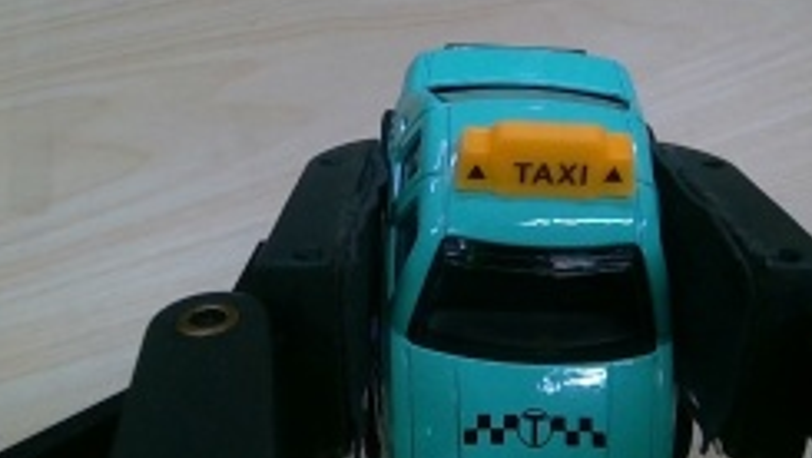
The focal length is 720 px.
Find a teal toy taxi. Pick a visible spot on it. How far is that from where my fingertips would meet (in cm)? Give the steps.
Where the fingertips would meet: pixel (519, 207), depth ≈ 11.2 cm
Teal toy taxi: pixel (522, 316), depth ≈ 8.1 cm
Forward = object depth − fingertip depth = 8.1 − 11.2 = -3.1 cm
Right of the fingertips ≈ -0.3 cm
Down from the fingertips ≈ 1.1 cm
Distance = √(forward² + right² + down²) = √((-3.1)² + (-0.3)² + 1.1²) = 3.3 cm
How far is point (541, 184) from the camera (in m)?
0.083
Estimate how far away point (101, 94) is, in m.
0.187
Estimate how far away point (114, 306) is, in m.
0.153
